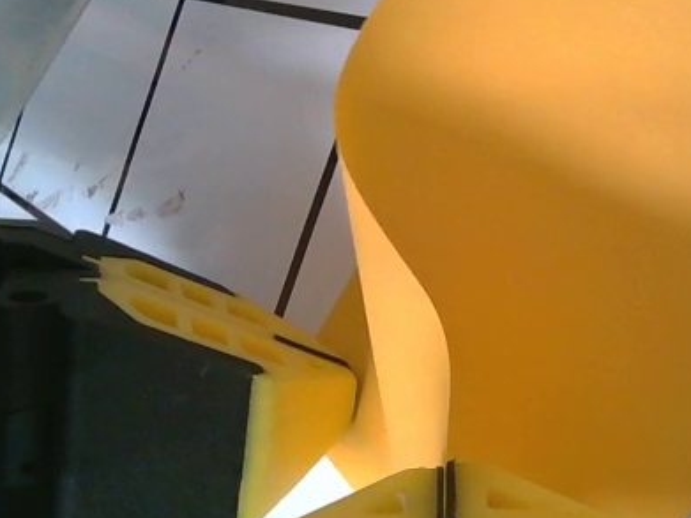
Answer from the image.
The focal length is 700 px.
Q1. Point (539, 13) and point (92, 343): which one is nearer to the camera?
A1. point (92, 343)

Q2. In this picture, how far from the camera is point (274, 159) in mm?
A2. 207 millimetres

Q3. Tell which is farther away: point (170, 230) or point (516, 359).
A3. point (170, 230)

Q4. Next, the distance between point (516, 359) and point (274, 159). Use mm.
A4. 101 millimetres

Q5. Quick one: point (253, 290) or point (527, 414), which is farther out from the camera?
A5. point (253, 290)

